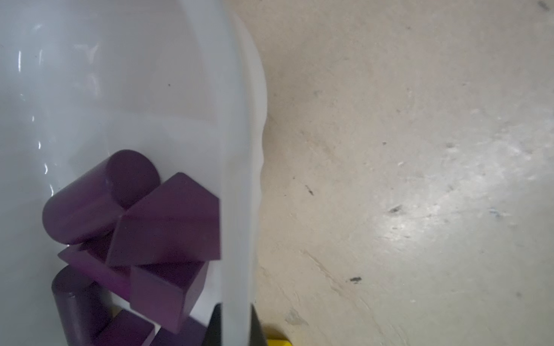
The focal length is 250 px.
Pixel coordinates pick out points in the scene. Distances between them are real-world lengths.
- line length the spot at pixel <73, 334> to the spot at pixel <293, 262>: 15 cm
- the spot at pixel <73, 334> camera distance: 14 cm
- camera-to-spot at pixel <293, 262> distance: 19 cm
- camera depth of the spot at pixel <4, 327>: 11 cm
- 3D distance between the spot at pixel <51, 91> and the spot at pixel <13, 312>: 11 cm
